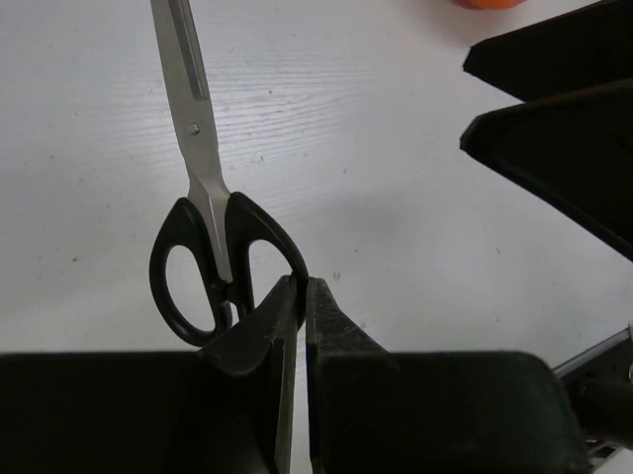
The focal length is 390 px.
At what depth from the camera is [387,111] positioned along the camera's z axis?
1.070 ft

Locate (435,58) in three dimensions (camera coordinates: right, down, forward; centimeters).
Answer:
(10.6, -16.7, 34.9)

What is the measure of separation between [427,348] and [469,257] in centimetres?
9.3

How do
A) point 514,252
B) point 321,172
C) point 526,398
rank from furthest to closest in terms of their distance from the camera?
point 514,252, point 321,172, point 526,398

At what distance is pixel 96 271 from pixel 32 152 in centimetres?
7.8

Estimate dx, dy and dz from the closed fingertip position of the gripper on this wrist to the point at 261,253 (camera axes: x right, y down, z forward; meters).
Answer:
(-0.036, -0.009, 0.129)

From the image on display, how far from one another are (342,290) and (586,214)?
209 millimetres

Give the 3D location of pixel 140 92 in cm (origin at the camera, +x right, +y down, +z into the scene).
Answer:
(-11.6, -9.8, 24.9)

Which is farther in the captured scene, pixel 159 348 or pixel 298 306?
pixel 159 348

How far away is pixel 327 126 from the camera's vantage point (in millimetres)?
303

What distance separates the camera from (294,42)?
0.294m

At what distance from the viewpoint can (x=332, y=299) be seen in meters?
0.117

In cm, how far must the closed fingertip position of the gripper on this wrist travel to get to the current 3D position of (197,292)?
13.5

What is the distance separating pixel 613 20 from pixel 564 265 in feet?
1.037

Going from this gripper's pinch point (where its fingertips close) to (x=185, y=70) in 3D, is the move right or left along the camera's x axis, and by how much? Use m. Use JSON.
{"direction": "left", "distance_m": 0.039}

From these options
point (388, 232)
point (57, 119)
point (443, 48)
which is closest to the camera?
point (57, 119)

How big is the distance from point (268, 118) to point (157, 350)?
178 millimetres

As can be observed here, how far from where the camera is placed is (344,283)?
30.4cm

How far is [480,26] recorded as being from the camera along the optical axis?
0.373 meters

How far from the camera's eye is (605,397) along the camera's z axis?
37.4 centimetres

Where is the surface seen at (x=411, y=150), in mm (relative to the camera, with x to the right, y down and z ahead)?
(80, -80, 335)

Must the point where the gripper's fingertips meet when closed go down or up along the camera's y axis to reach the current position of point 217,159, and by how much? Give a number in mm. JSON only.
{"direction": "up", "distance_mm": 47}

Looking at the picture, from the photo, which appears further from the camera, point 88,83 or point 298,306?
point 88,83

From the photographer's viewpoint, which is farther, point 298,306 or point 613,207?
point 298,306

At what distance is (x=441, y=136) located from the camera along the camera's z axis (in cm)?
34.9

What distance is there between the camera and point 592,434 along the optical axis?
38.4 cm

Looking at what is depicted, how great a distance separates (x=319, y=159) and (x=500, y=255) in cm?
20.5
